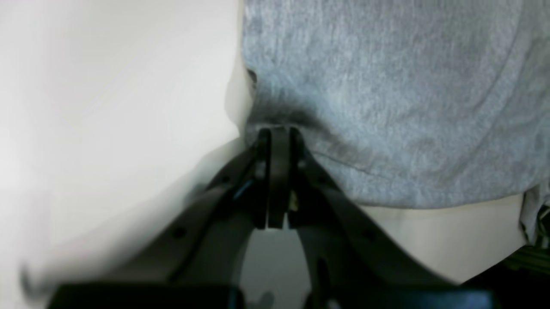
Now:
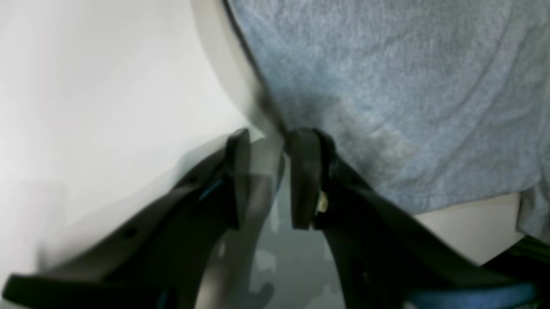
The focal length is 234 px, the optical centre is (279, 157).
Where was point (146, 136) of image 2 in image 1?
[197, 100]
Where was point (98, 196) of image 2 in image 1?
[147, 155]
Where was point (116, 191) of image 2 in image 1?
[164, 152]
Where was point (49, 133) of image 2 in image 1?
[107, 85]
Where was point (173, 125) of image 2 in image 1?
[223, 93]
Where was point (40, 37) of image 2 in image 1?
out of view
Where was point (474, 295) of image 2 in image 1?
on the gripper
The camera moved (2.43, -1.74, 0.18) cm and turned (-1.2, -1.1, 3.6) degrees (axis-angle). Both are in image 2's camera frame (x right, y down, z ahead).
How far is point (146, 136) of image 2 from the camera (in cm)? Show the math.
In image 1: (197, 100)
Lens distortion: small
Without the rotation = (197, 100) rotated by (1.2, 1.1, -3.6) degrees = (198, 100)
Disparity in x = 198 - 146 = 52 px
Pixels from centre = 198 - 279 = -81 px
Depth = (focal length * move right - pixels from centre * move ahead) / disparity = (234 * 2.43 - (-81) * 0.18) / 52 = (568.62 - (-14.58)) / 52 = 583.2 / 52 = 11.2 cm
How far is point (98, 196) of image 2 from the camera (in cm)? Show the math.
In image 1: (147, 155)
Lens distortion: small
Without the rotation = (147, 155) rotated by (1.2, 1.1, -3.6) degrees = (153, 158)
Disparity in x = 153 - 98 = 55 px
Pixels from centre = 153 - 279 = -126 px
Depth = (focal length * move right - pixels from centre * move ahead) / disparity = (234 * 2.43 - (-126) * 0.18) / 55 = (568.62 - (-22.68)) / 55 = 591.3 / 55 = 10.8 cm
